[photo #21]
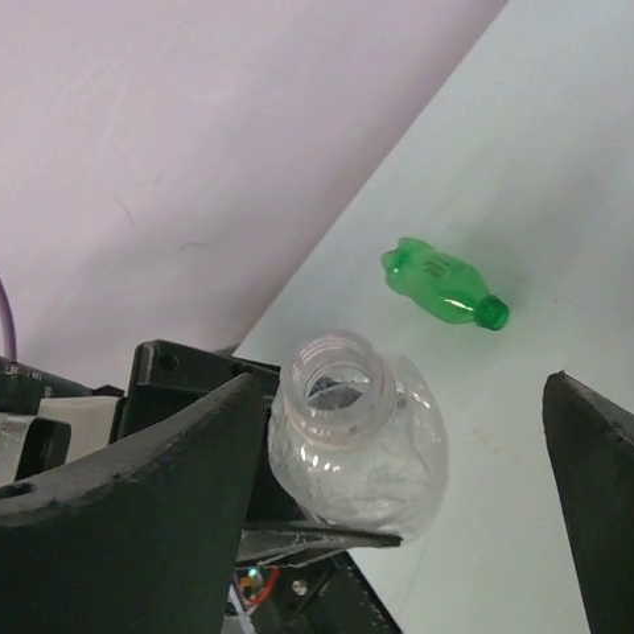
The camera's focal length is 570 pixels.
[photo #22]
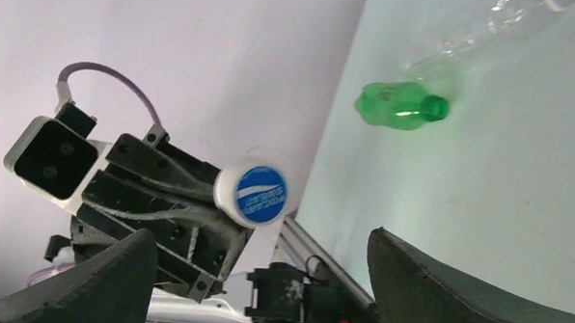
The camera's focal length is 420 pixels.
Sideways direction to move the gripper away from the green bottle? left
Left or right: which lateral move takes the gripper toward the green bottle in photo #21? right
